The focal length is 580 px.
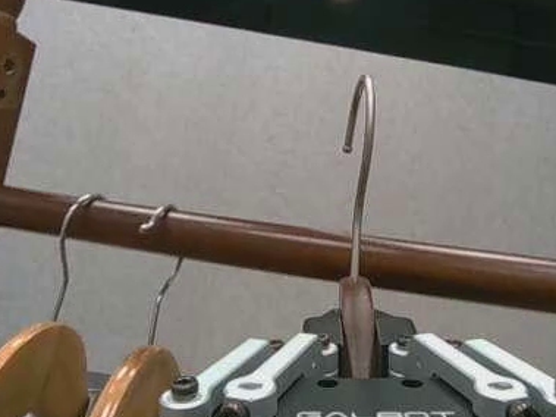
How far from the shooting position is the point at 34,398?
0.30 metres

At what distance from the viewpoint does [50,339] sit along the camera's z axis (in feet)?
1.03

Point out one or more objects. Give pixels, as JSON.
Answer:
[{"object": "metal hook", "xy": [364, 154]}]

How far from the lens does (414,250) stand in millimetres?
269

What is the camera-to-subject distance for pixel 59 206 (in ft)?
1.08

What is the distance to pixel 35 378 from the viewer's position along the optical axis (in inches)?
12.01

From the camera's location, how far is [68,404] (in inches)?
12.85

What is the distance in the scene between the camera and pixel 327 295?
1634 mm
